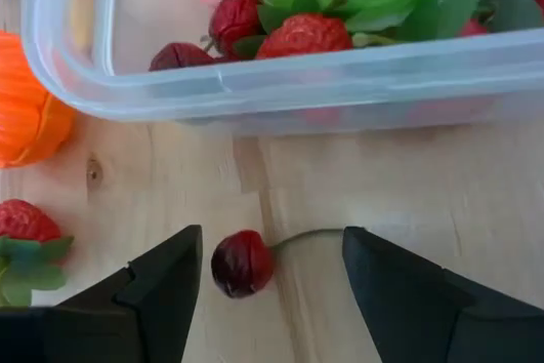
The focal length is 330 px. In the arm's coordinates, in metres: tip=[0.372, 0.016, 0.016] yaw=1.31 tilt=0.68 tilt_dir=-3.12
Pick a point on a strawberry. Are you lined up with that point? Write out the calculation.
Strawberry: at (5, 225)
Going straight down, the gripper lands at: (277, 242)
Gap right in the image ≈ -0.090 m
Gap up in the image ≈ 0.006 m
Image right, in the arm's axes = (cos(yaw), sin(yaw)) = (cos(1.31), sin(1.31)) = (0.258, 0.966)
Image up, in the arm's axes = (-sin(yaw), cos(yaw)) = (-0.966, 0.258)
Move = gap right * image right + gap up * image up = -0.090 * (0.258, 0.966) + 0.006 * (-0.966, 0.258) = (-0.029, -0.085) m
Goal = tip + move = (0.372, 0.016) + (-0.029, -0.085) = (0.343, -0.069) m
Length of the move = sqrt((-0.029)^2 + (-0.085)^2) = 0.090 m
Lined up (within 0.02 m)? 0.090 >= 0.02, so no
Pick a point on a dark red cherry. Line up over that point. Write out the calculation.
Dark red cherry: at (242, 264)
Going straight down, the gripper lands at: (277, 242)
Gap right in the image ≈ -0.010 m
Gap up in the image ≈ -0.008 m
Image right, in the arm's axes = (cos(yaw), sin(yaw)) = (cos(1.31), sin(1.31)) = (0.258, 0.966)
Image up, in the arm's axes = (-sin(yaw), cos(yaw)) = (-0.966, 0.258)
Move = gap right * image right + gap up * image up = -0.010 * (0.258, 0.966) + (-0.008) * (-0.966, 0.258) = (0.005, -0.012) m
Goal = tip + move = (0.372, 0.016) + (0.005, -0.012) = (0.377, 0.004) m
Length of the move = sqrt(0.005^2 + (-0.012)^2) = 0.013 m
Lined up before the move (within 0.02 m)? 0.013 < 0.02, so yes
